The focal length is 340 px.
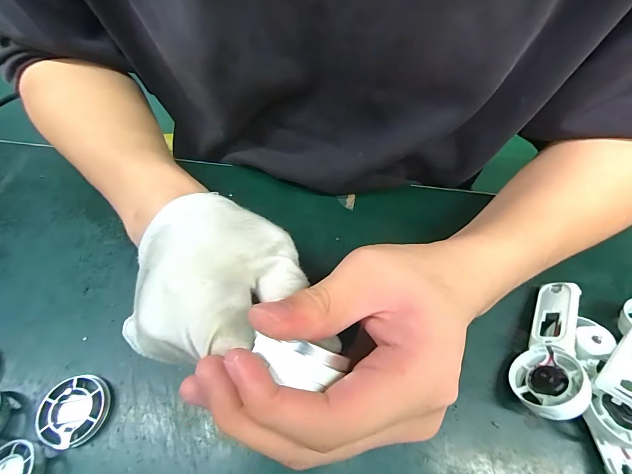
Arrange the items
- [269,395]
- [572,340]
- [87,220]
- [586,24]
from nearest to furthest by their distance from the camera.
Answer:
[269,395], [586,24], [572,340], [87,220]

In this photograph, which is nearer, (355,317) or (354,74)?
(355,317)

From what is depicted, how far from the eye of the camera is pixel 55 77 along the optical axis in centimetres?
26.0

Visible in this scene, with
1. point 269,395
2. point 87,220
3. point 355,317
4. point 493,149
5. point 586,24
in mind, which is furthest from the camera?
point 87,220

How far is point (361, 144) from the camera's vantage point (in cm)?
25.5

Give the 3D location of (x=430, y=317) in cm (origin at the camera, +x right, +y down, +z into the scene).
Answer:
(4.4, 3.1, 12.8)

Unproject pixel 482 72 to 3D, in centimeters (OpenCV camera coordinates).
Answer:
(9.6, -9.5, 19.5)

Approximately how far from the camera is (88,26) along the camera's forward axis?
0.25 metres

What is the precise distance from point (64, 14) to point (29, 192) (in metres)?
0.14

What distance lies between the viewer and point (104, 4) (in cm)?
23.0

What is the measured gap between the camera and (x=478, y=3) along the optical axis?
0.16 metres

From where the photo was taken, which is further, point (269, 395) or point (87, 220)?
point (87, 220)

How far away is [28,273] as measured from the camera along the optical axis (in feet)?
0.82

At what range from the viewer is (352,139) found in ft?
0.84

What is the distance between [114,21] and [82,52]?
50 millimetres

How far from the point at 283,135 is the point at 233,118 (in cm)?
4.0

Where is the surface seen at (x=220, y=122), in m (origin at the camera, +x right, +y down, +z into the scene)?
(-0.076, -0.091, 0.268)

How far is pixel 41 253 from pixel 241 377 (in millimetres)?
239

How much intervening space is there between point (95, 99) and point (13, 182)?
0.12 metres

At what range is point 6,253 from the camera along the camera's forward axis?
25.9 centimetres

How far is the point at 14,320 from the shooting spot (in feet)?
0.76

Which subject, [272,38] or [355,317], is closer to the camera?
[355,317]

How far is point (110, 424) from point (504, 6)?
12.31 inches
